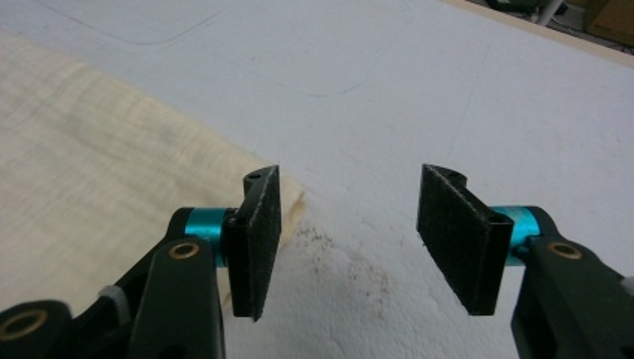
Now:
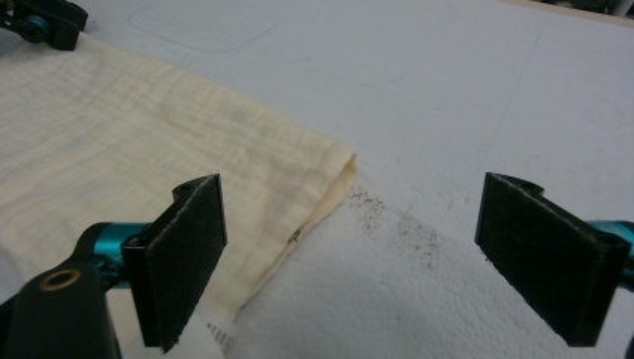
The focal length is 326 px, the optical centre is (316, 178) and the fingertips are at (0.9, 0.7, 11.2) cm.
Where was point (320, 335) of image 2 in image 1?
out of view
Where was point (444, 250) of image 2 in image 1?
[396, 295]
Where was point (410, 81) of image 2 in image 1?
[363, 93]
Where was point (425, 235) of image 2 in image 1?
[376, 278]
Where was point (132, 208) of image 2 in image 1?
[27, 258]
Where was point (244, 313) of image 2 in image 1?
out of view
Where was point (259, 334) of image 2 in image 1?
out of view
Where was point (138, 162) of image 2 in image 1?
[35, 193]
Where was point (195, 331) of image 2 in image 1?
out of view
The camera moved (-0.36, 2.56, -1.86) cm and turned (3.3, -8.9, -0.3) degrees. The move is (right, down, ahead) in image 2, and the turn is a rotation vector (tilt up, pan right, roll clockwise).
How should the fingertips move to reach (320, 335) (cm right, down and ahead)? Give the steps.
Same point in image 1: out of view, so can't triangulate
Depth ≈ 12.6 cm
Right of the camera = (x - centre x) × depth / focal length = (320 - 316) × 12.6 / 326 = 0.2 cm
Down from the camera = (y - centre y) × depth / focal length = (335 - 178) × 12.6 / 326 = 6.1 cm
Offset = (right, down, depth) - fingertips = (0.2, 6.1, 12.6) - (0.9, 0.7, 11.2) = (-0.7, 5.4, 1.4) cm
Would the fingertips close on that exact spot? no
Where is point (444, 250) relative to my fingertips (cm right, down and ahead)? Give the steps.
Same point in image 1: (396, 295)
Lens distortion: small
With the camera's turn undone = (396, 295) rotated by (-3.3, 8.9, 0.3) degrees = (454, 324)
Shift in y = 324 - 250 = 74 px
Pixels from centre = 324 - 178 = 146 px
Depth = (focal length × move down - pixels from centre × move ahead) / shift = (326 × 2.56 - 146 × (-1.86)) / 74 = (834.56 - (-271.56)) / 74 = 1106.12 / 74 = 14.9 cm
Right of the camera = (x - centre x) × depth / focal length = (444 - 316) × 14.9 / 326 = 5.9 cm
Down from the camera = (y - centre y) × depth / focal length = (250 - 178) × 14.9 / 326 = 3.3 cm
Offset = (right, down, depth) - fingertips = (5.9, 3.3, 14.9) - (0.9, 0.7, 11.2) = (5.0, 2.6, 3.7) cm
Would the fingertips close on that exact spot? no
